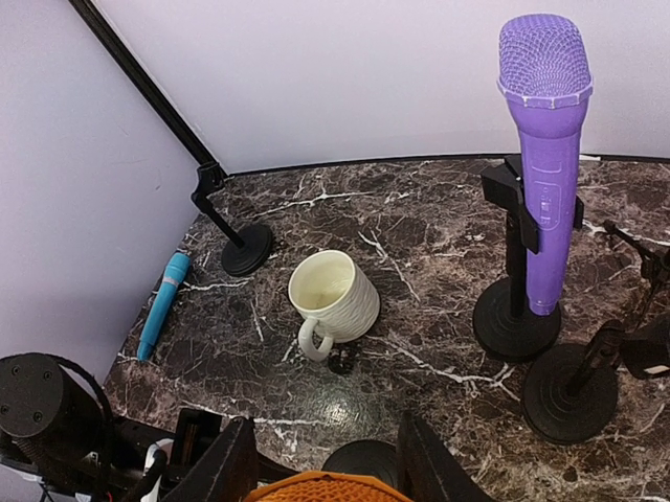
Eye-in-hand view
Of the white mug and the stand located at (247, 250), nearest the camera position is the white mug.
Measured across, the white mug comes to nine centimetres.
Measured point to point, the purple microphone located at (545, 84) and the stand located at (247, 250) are fifty-eight centimetres apart.
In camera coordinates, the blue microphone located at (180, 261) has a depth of seventy centimetres.
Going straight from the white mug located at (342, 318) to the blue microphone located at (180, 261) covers forty-two centimetres.
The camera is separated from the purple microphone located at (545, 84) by twelve centimetres.
